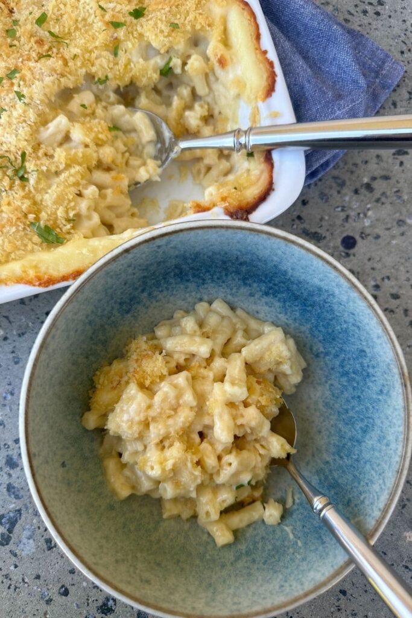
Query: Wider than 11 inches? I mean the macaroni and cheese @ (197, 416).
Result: No.
